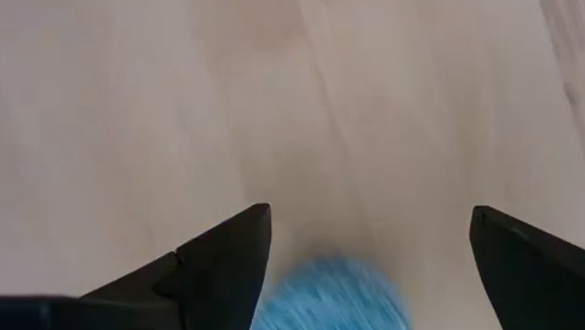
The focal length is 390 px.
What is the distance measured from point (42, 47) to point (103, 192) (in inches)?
2.82

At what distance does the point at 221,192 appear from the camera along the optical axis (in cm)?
18.1

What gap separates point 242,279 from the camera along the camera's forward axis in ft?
0.281

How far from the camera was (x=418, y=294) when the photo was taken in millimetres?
169

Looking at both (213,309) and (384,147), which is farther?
(384,147)

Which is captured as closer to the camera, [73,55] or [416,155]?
[416,155]

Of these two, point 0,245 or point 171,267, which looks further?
point 0,245

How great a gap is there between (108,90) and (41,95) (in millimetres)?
33

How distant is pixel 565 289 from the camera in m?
0.065

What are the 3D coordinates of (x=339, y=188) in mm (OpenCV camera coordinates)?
(21, 10, 171)

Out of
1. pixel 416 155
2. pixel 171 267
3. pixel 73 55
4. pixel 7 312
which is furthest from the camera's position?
pixel 73 55

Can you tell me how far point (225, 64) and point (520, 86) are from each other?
0.417 ft

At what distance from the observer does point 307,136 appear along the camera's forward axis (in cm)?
17.2

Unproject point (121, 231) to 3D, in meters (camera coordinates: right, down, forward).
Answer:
(-0.078, 0.030, 0.190)

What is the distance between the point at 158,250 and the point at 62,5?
12.0 cm

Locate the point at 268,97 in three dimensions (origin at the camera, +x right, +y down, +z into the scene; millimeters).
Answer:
(-10, -30, 173)

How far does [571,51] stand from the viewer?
15.0 centimetres

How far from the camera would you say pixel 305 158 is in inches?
6.80

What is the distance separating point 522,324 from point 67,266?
19.4 centimetres

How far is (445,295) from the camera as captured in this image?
0.548 ft

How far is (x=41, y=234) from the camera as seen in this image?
197mm

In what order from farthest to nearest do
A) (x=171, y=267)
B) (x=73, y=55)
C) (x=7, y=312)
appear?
(x=73, y=55), (x=171, y=267), (x=7, y=312)

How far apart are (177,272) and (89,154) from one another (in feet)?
0.471
